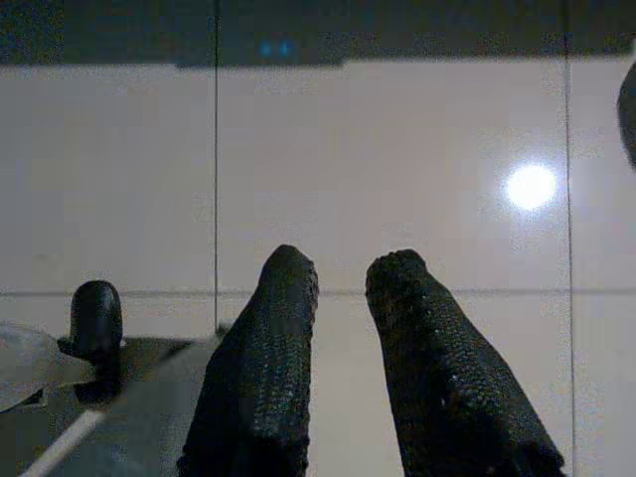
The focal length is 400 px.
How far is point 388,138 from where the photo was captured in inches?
24.66

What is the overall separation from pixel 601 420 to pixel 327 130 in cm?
61.4

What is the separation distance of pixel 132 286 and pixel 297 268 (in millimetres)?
613

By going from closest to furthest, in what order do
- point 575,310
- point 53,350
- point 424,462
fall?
1. point 424,462
2. point 53,350
3. point 575,310

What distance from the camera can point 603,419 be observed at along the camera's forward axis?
1.995 feet

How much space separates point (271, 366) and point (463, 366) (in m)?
0.030

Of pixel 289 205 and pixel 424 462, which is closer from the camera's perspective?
pixel 424 462

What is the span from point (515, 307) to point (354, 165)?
334mm

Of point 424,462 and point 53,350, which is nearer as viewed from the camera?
point 424,462

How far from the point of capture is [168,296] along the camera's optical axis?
0.623 metres

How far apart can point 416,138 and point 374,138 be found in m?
0.067

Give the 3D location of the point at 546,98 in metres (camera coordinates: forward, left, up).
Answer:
(0.626, -0.358, 0.216)

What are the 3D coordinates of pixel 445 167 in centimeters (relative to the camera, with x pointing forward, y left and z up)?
(62.4, -19.8, 10.7)

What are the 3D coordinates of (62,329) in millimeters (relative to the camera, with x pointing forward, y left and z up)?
(628, 408, -149)

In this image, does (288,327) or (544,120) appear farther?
(544,120)

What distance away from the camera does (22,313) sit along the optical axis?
24.89 inches

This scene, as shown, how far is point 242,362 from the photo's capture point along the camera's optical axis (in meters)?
0.062

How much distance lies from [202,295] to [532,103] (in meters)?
0.600

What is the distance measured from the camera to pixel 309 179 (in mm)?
628

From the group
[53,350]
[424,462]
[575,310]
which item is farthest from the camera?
[575,310]

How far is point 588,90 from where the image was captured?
2.043 feet

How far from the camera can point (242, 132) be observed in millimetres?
637

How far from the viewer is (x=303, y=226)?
623mm
